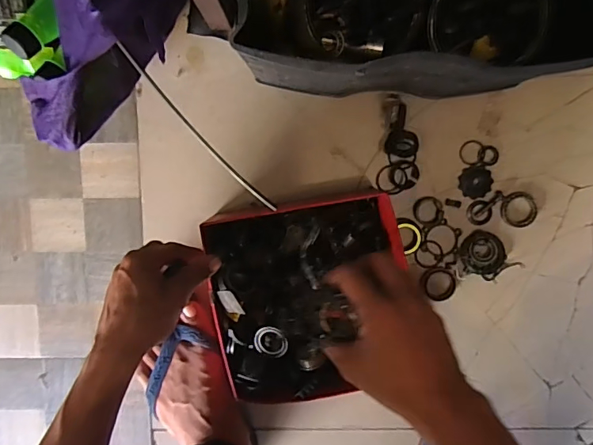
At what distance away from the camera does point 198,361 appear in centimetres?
54.3

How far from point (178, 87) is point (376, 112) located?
232 mm

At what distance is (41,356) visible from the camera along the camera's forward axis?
598 mm

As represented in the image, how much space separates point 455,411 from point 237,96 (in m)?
0.398

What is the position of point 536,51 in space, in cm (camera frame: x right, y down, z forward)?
(21.3, -15.1, 41.9)

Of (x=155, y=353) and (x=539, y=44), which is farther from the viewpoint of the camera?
(x=155, y=353)

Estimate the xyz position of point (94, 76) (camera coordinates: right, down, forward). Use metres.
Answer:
(-0.176, -0.127, 0.412)

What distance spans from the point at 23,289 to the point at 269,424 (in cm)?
35.2

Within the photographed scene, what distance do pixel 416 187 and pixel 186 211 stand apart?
0.276 meters

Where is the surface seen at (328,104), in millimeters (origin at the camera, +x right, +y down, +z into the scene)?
(38, -137, 553)

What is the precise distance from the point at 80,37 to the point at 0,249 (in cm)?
32.8

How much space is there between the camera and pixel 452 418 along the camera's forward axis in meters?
0.342

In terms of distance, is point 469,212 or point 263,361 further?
point 469,212

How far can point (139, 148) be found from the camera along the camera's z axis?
0.564 meters

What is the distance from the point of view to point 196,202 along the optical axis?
0.567 metres

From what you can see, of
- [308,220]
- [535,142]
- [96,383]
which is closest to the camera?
[96,383]

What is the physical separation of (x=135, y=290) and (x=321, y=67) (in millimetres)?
251

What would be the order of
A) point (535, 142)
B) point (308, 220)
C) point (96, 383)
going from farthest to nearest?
1. point (535, 142)
2. point (308, 220)
3. point (96, 383)

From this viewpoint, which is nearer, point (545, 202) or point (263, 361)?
point (263, 361)

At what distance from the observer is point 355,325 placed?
1.274 feet

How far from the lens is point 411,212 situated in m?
0.564

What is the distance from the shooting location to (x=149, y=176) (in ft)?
1.865

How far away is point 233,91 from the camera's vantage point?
0.552 meters
